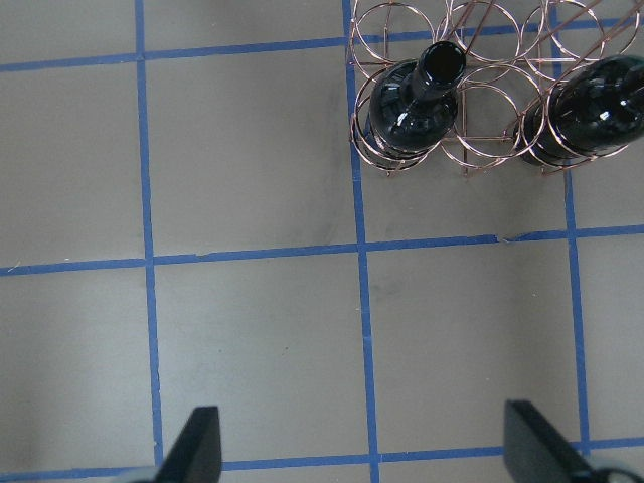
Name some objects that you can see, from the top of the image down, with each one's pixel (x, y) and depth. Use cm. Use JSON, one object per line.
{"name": "copper wire bottle rack", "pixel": [518, 51], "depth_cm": 53.0}
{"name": "dark glass bottle", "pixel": [414, 105], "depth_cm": 34.2}
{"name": "dark glass bottle", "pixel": [601, 108], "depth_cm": 36.4}

